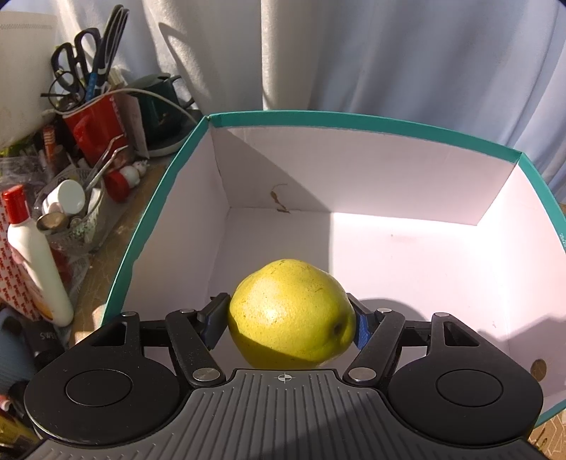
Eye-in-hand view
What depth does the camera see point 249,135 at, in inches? 7.9 in
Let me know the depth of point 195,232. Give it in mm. 190 mm
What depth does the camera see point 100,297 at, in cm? 21.5 cm
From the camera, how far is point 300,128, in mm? 192 mm
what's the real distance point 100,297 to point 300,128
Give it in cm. 24.6 cm
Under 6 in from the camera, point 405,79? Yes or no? no
